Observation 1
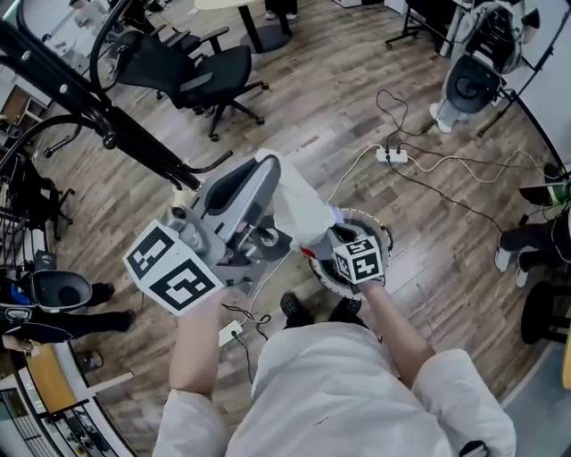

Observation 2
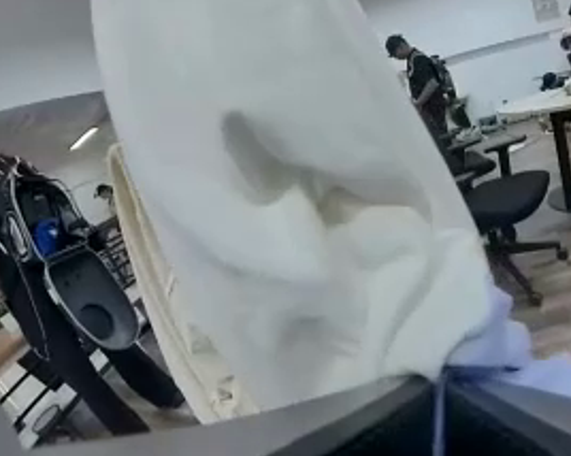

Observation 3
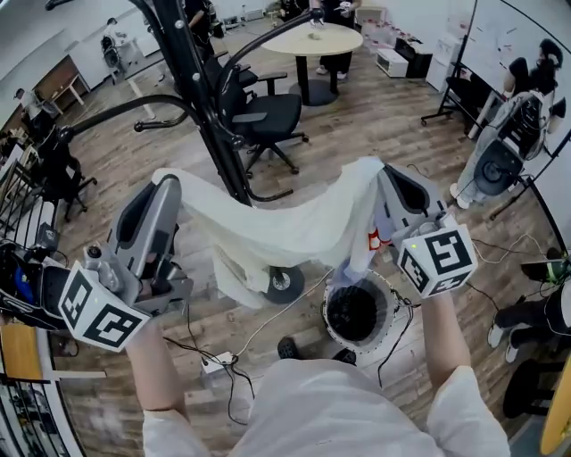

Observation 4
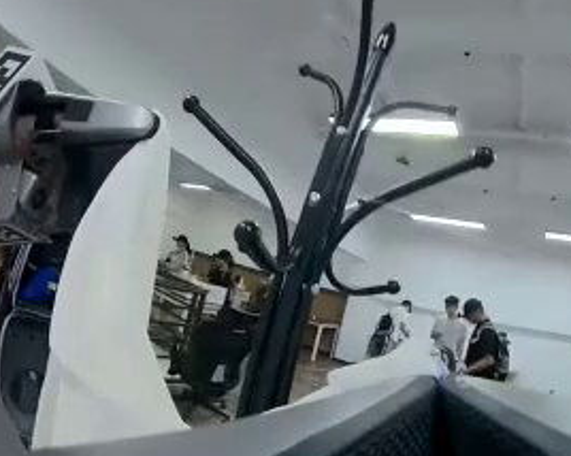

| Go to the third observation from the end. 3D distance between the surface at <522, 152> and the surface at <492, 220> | 2.76 m |
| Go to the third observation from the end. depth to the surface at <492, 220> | 1.08 m |
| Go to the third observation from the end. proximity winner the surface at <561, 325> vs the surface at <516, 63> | The surface at <561, 325> |
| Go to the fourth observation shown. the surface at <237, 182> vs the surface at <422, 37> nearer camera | The surface at <422, 37> |
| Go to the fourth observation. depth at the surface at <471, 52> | 2.38 m |
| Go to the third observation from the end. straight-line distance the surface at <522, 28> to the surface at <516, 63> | 0.60 m |
